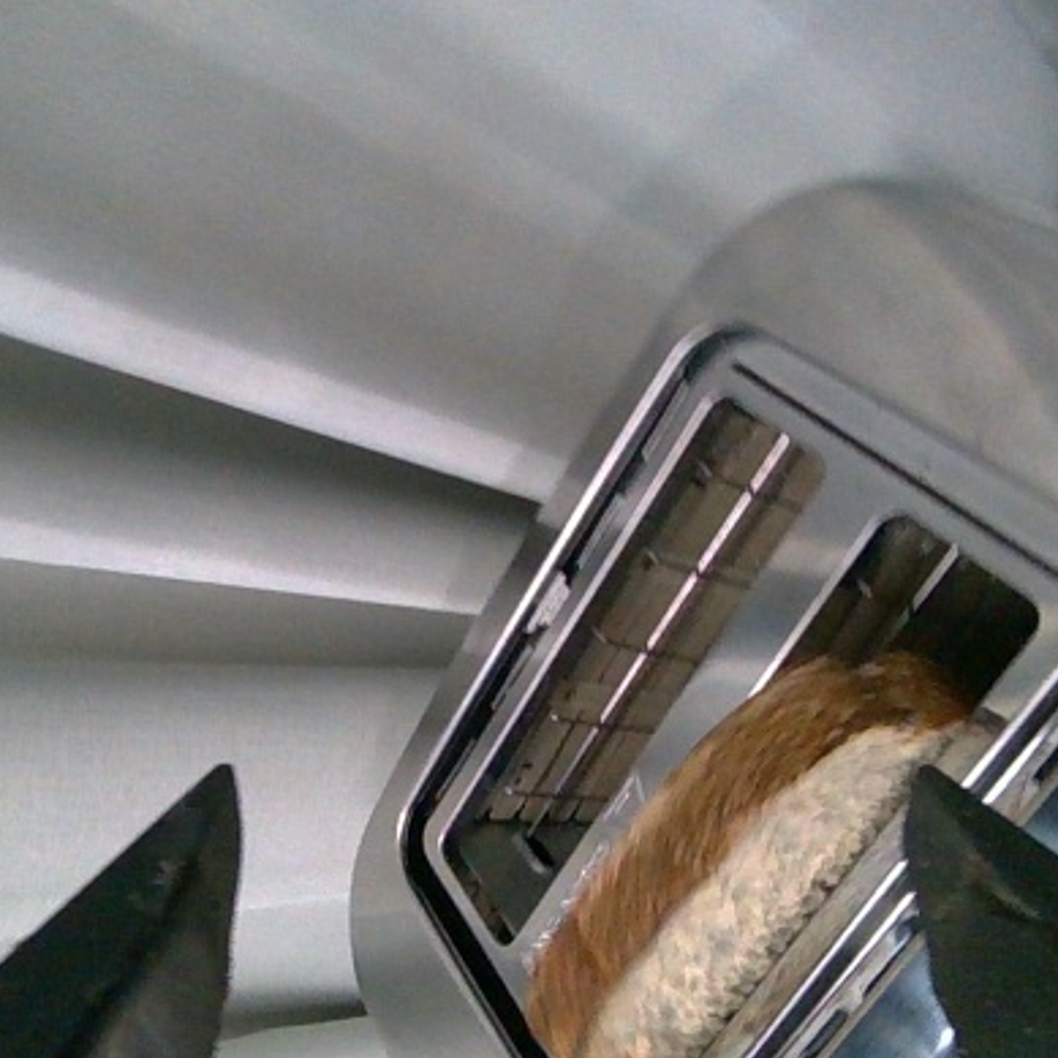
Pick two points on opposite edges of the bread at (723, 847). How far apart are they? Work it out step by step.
Physical size ≈ 3.7 cm
Edges: (656, 795), (808, 915)
Size in pixels = √((808 − 656)² + (915 − 795)²) = 194 px
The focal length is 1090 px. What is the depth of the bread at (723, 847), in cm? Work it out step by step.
Distance from the camera = focal length × physical size ÷ size in pixels = 1090 × 3.7 ÷ 194 = 20.8 cm
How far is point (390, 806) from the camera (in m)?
0.306
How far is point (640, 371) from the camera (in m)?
0.265
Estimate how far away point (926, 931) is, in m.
0.096
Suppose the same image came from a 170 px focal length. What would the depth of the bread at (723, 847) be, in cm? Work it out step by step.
Distance from the camera = focal length × physical size ÷ size in pixels = 170 × 3.7 ÷ 194 = 3.2 cm
